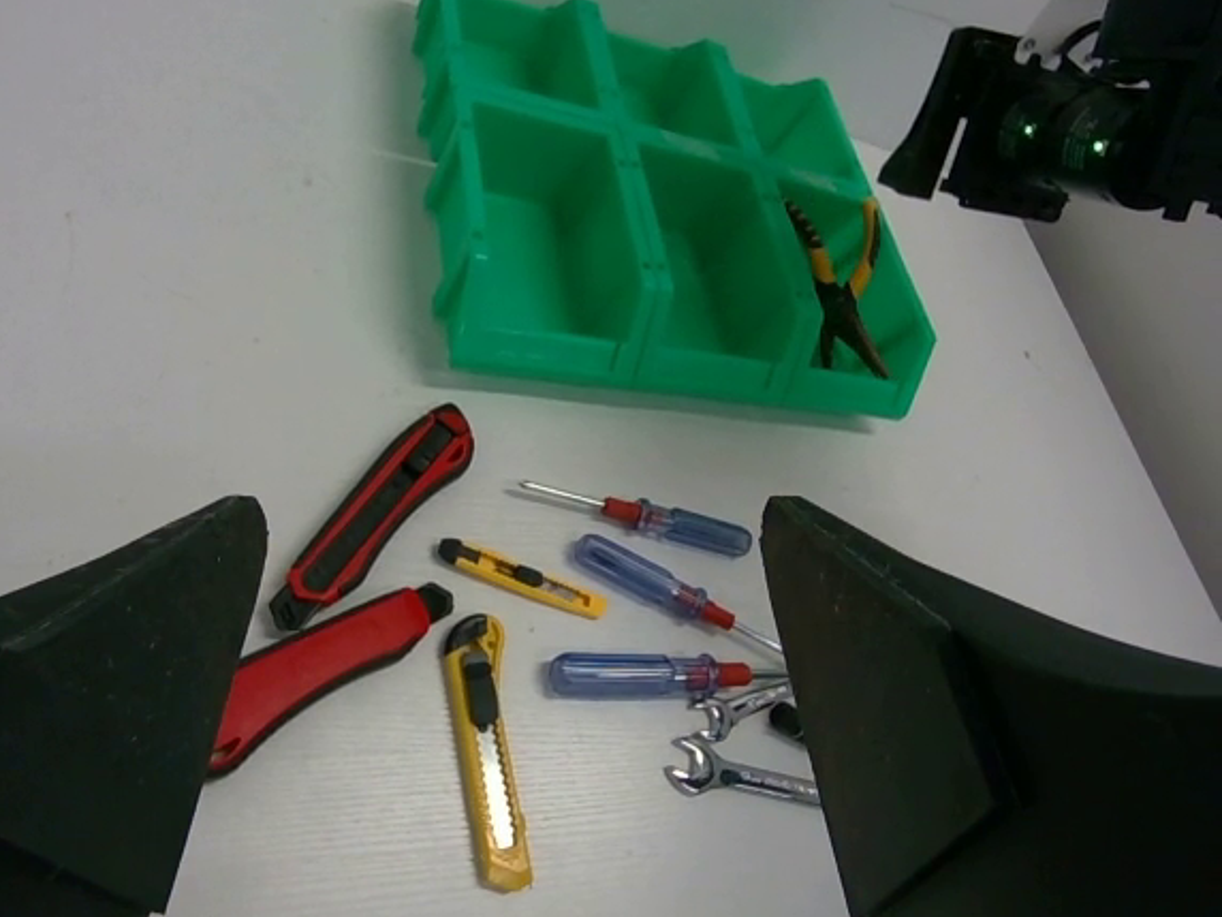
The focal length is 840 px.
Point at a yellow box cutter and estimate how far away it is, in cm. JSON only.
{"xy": [522, 580], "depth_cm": 45.2}
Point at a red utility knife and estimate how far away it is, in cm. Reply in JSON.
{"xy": [432, 452], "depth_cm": 45.7}
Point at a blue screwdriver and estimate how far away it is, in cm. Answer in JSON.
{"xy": [678, 526], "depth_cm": 50.8}
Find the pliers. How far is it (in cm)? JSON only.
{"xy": [840, 298], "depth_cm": 62.2}
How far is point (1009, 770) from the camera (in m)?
0.07
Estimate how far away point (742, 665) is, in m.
0.47
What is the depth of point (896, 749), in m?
0.10
